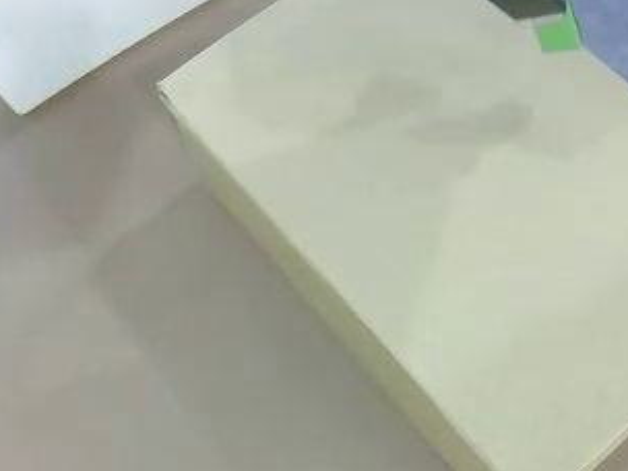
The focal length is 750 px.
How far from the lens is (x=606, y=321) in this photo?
1.170ft

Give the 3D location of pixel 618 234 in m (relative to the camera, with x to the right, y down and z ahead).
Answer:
(0.161, -0.004, 0.376)

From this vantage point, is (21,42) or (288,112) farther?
(21,42)

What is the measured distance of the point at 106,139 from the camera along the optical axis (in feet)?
2.005

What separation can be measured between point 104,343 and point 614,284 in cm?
35.2

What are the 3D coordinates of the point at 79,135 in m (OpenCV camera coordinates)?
(-0.199, -0.089, 0.619)

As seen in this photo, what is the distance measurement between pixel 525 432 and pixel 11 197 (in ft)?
1.516

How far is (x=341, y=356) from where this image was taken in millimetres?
496

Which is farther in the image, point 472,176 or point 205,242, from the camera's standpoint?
point 205,242

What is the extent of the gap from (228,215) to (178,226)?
39mm

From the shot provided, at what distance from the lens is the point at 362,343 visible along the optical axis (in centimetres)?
43.0

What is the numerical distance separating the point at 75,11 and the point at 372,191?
1.083 feet

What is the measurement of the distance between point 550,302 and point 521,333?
2.3 centimetres

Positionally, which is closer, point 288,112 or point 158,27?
point 288,112

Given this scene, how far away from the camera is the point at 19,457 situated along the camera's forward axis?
49.8cm

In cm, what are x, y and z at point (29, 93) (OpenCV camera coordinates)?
(-24.8, -13.0, 62.3)

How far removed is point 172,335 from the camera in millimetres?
521

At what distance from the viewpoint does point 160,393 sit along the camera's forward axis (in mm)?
503

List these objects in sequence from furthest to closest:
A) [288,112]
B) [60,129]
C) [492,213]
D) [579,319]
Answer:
[60,129]
[288,112]
[492,213]
[579,319]

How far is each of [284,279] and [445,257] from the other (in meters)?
0.168

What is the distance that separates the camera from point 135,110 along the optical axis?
62.1 centimetres

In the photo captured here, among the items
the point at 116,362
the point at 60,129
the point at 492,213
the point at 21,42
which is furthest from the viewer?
the point at 60,129

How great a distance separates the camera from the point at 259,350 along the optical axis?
506 millimetres
